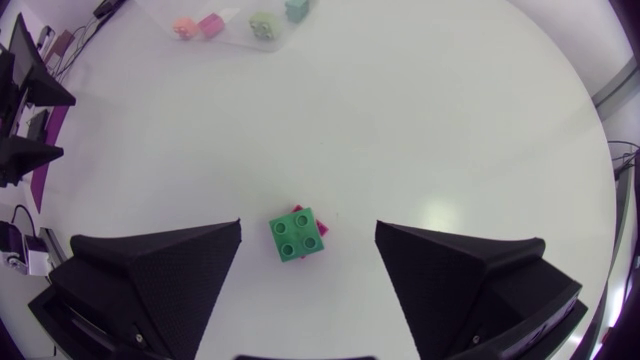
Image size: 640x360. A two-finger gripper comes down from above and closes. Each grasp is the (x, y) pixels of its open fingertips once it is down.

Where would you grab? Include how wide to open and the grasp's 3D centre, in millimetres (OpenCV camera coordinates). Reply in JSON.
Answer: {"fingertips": [[270, 245], [333, 223]], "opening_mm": 54, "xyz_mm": [-8, 54, 179]}

